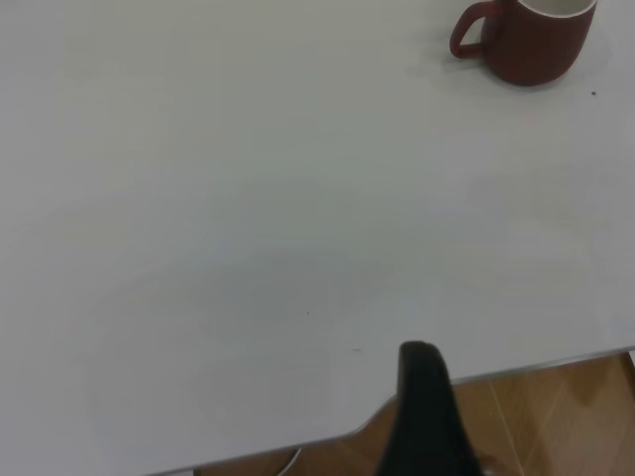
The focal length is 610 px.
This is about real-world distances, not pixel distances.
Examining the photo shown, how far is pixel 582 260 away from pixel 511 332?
9.2cm

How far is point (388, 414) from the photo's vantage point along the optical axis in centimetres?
47.0

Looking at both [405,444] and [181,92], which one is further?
[181,92]

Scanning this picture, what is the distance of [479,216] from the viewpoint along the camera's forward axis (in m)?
0.532

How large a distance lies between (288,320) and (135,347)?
122 millimetres

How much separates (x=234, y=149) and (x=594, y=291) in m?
0.335

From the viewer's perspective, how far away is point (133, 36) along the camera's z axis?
2.030 ft

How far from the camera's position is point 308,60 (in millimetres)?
605

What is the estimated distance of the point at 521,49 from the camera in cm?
55.5

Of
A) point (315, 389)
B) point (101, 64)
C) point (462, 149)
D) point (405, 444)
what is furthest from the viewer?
point (101, 64)

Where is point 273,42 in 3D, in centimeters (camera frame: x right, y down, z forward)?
(-5.1, -20.5, 61.6)

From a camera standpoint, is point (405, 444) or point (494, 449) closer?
point (405, 444)

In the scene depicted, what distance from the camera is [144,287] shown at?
1.656 ft

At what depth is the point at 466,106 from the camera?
58.2cm

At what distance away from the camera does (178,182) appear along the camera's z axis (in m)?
0.547

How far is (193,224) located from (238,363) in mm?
131

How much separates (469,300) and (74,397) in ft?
1.045

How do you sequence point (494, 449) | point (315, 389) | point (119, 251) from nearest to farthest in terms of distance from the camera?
point (315, 389) < point (119, 251) < point (494, 449)

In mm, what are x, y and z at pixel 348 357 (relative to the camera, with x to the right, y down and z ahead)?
(19, 89, 479)

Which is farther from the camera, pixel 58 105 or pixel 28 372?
pixel 58 105

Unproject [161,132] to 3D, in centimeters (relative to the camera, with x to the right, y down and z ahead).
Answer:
(-15.2, -10.6, 57.0)

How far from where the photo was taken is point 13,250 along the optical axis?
51.9cm

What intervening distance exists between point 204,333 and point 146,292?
6.2cm
